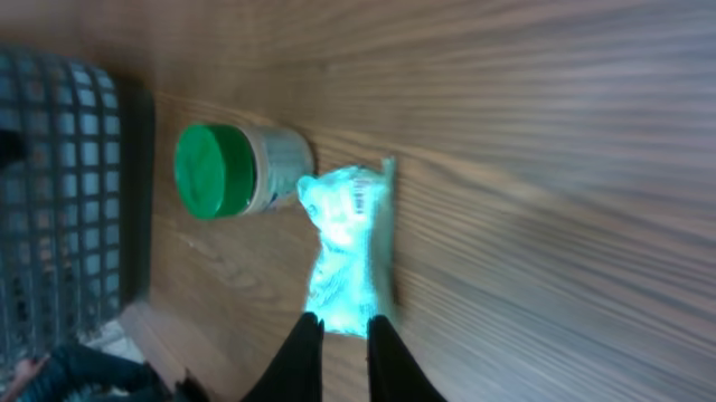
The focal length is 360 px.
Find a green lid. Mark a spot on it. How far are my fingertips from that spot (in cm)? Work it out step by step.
Where the fingertips would meet: at (354, 332), depth ≈ 9.5 cm
Green lid: at (215, 165), depth ≈ 23.3 cm
Forward = object depth − fingertip depth = 23.3 − 9.5 = 13.8 cm
Right of the fingertips ≈ -8.9 cm
Down from the fingertips ≈ -5.7 cm
Straight-line distance = √(forward² + right² + down²) = √(13.8² + (-8.9)² + (-5.7)²) = 17.4 cm
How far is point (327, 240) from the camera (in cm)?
25.8
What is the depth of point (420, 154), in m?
0.235
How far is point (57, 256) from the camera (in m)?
0.417
